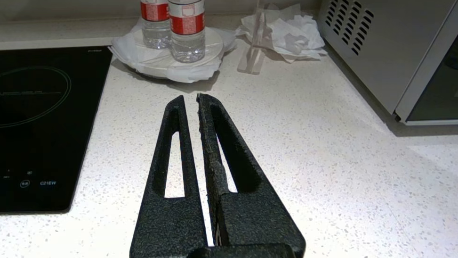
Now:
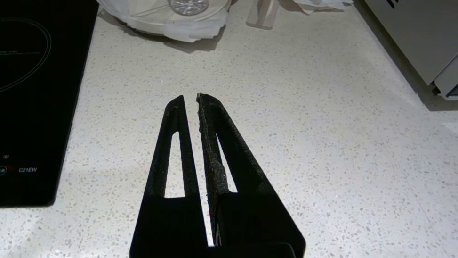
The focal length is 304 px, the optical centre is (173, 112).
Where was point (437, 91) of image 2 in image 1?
[399, 118]
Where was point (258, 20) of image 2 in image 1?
[247, 67]
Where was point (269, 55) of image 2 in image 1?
[257, 94]
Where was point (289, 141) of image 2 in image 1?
[275, 161]
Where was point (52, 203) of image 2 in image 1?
[67, 210]
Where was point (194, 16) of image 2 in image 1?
[193, 63]
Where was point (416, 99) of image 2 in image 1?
[384, 127]
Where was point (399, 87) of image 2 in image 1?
[370, 118]
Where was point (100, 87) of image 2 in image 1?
[112, 119]
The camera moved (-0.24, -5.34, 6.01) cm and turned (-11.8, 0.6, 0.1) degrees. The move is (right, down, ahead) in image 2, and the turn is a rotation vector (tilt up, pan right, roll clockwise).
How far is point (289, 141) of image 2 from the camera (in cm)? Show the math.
In image 1: (275, 161)
Lens distortion: small
Corrected for the turn = (275, 161) rotated by (11.8, -0.6, -0.1) degrees = (270, 98)
Parallax in y = 98 - 141 = -43 px
Pixels from centre = 98 - 112 = -14 px
Depth = (focal length * move down - pixels from centre * move ahead) / parallax = (304 * (-5.34) - (-14) * 6.01) / (-43) = (-1623.36 - (-84.14)) / (-43) = -1539.22 / (-43) = 35.8 cm
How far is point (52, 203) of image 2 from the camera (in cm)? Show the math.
In image 1: (67, 210)
Lens distortion: small
Corrected for the turn = (67, 210) rotated by (11.8, -0.6, -0.1) degrees = (68, 145)
Parallax in y = 145 - 203 = -58 px
Pixels from centre = 145 - 112 = 33 px
Depth = (focal length * move down - pixels from centre * move ahead) / parallax = (304 * (-5.34) - 33 * 6.01) / (-58) = (-1623.36 - 198.33) / (-58) = -1821.69 / (-58) = 31.4 cm
